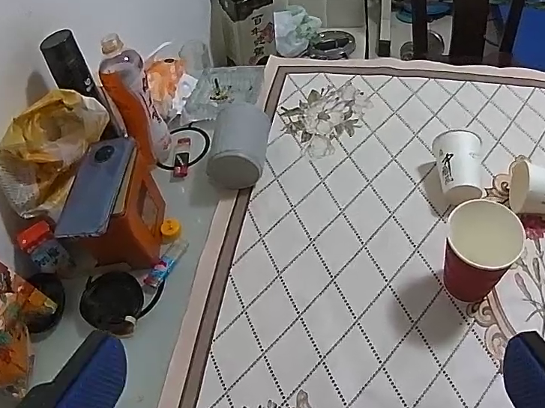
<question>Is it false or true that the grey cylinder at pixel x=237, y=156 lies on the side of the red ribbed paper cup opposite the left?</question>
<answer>false</answer>
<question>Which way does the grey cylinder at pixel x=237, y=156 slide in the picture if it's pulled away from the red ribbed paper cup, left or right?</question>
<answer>left</answer>
